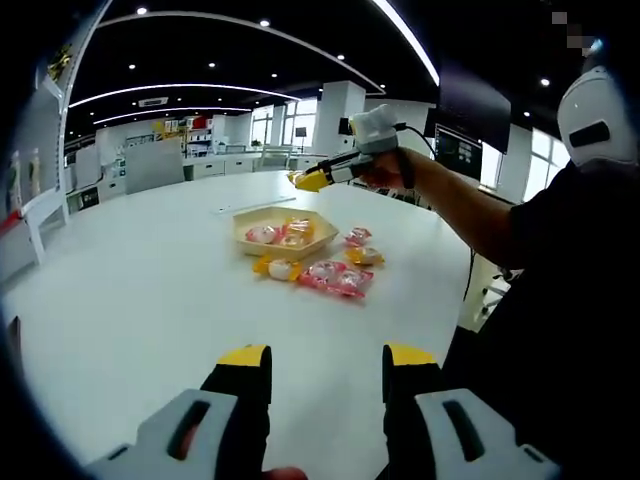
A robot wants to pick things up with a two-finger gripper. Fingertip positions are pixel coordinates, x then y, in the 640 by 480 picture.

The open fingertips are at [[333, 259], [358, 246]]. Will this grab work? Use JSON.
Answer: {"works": false, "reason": "slips"}

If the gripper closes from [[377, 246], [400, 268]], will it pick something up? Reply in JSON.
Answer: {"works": false, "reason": "misses"}

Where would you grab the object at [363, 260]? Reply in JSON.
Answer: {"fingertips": [[350, 248], [370, 271]]}

